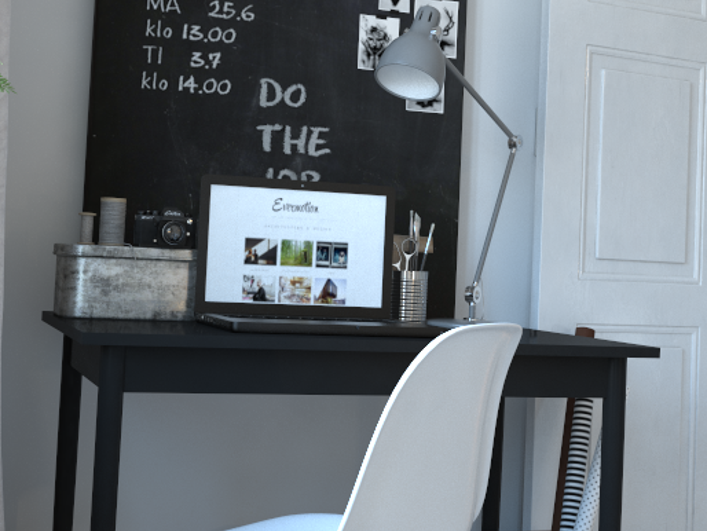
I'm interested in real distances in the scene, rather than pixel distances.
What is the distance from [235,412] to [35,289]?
57cm

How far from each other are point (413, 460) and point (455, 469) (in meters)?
0.11

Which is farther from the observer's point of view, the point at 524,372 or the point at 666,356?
the point at 666,356

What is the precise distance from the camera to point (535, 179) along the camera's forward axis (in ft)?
10.2

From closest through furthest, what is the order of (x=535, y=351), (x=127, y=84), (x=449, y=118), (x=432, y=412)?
(x=432, y=412) < (x=535, y=351) < (x=127, y=84) < (x=449, y=118)

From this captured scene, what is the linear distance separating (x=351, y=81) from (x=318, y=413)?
0.83 meters

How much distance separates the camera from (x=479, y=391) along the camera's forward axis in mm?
1829

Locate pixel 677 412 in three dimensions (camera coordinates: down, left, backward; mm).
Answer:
(387, -860, -3320)

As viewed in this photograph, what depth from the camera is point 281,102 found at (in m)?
2.96

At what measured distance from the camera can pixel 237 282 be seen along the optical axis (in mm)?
2597

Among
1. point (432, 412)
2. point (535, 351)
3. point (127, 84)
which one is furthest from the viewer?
point (127, 84)

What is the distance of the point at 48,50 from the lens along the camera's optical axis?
111 inches

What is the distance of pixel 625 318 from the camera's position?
322cm

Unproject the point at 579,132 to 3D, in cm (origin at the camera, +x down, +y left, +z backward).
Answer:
(-34, -58, -314)

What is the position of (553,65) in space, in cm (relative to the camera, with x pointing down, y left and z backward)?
(-51, -51, -309)

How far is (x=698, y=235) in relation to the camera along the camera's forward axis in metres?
3.35

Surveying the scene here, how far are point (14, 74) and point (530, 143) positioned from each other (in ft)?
4.44

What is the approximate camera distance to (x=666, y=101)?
10.8 ft

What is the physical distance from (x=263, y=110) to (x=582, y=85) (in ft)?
2.74

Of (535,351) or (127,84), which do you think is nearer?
(535,351)

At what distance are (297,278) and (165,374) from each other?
52cm

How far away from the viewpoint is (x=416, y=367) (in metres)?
1.69

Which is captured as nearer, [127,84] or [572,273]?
[127,84]
